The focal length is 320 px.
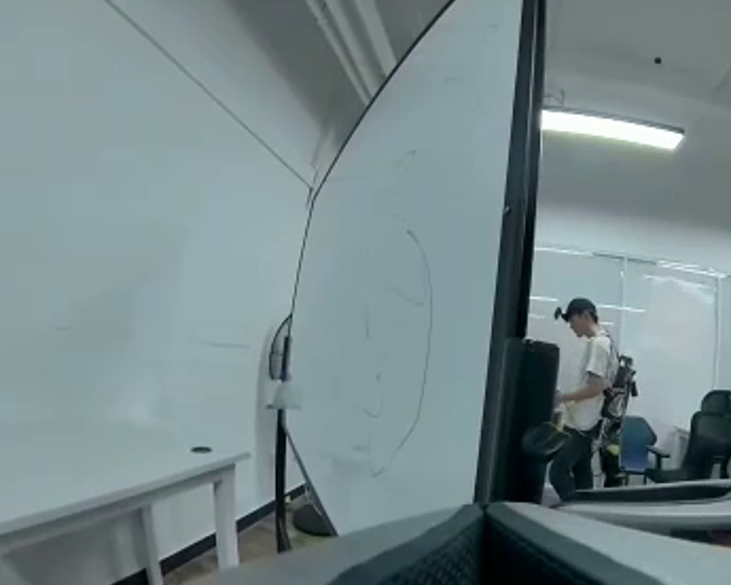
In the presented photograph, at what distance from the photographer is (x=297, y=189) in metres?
2.206

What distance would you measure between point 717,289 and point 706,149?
153.0 centimetres

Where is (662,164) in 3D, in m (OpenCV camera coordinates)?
(3.007, -1.589, 2.427)

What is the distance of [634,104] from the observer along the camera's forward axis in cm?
205.3

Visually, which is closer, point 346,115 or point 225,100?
point 225,100

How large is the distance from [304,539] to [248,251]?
1.702 meters

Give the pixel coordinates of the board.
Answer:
(414, 299)

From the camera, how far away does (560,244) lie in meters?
2.835

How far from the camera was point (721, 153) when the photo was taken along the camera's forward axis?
1.888m

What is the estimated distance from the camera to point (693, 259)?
7.297 feet

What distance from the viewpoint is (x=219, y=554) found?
0.938 metres

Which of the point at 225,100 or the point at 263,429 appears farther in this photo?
the point at 263,429

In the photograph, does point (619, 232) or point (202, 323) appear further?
point (619, 232)

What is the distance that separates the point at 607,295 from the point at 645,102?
1901 millimetres

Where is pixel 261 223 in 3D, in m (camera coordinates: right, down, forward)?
(-0.603, -0.398, 1.943)

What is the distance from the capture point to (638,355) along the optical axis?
7.514ft

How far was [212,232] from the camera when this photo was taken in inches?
64.21

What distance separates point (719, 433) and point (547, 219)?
255.0 centimetres
